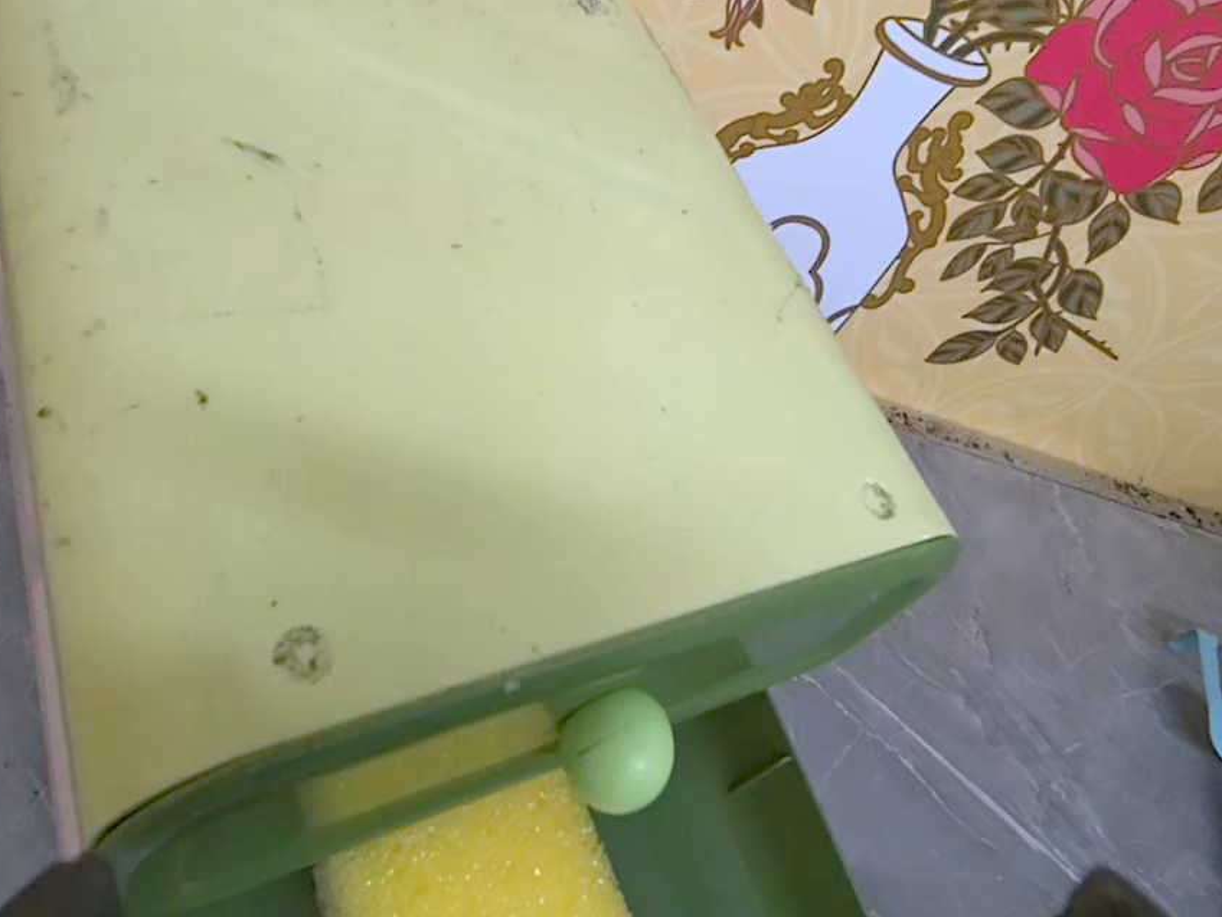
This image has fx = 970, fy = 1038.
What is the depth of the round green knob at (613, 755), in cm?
21.0
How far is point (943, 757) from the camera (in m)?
0.472
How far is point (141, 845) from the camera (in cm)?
15.1
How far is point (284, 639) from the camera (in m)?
0.155
